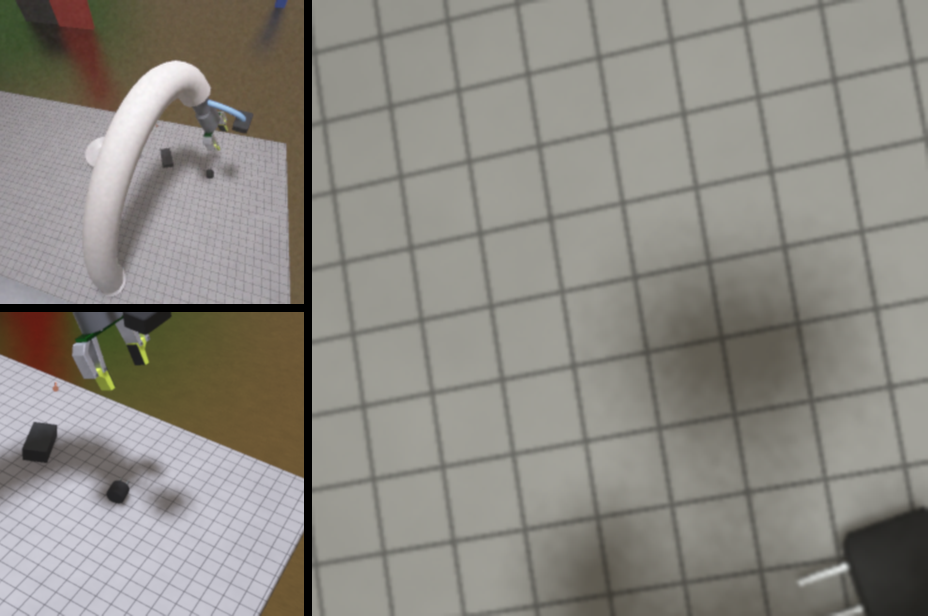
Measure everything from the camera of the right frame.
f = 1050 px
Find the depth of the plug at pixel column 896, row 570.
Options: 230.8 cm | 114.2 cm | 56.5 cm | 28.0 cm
28.0 cm
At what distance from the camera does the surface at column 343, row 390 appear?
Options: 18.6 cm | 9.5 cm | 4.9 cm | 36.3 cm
36.3 cm
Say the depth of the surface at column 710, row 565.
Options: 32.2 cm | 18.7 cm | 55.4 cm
32.2 cm
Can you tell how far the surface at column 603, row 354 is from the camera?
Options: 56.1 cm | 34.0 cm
34.0 cm
